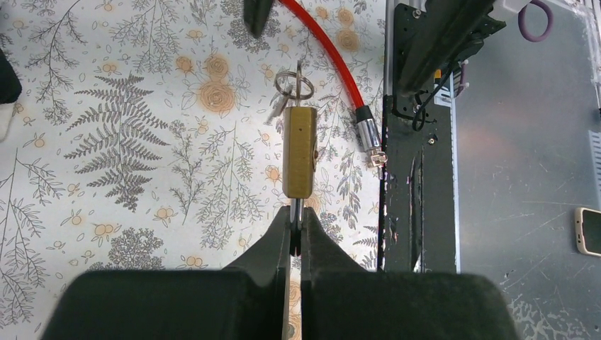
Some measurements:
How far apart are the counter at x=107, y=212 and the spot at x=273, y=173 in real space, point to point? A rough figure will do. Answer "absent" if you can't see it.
Close to 0.18 meters.

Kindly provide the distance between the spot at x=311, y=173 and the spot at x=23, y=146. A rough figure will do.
Around 0.35 meters.

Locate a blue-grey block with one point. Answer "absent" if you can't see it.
absent

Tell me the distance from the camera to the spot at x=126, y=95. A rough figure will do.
About 0.34 meters from the camera.

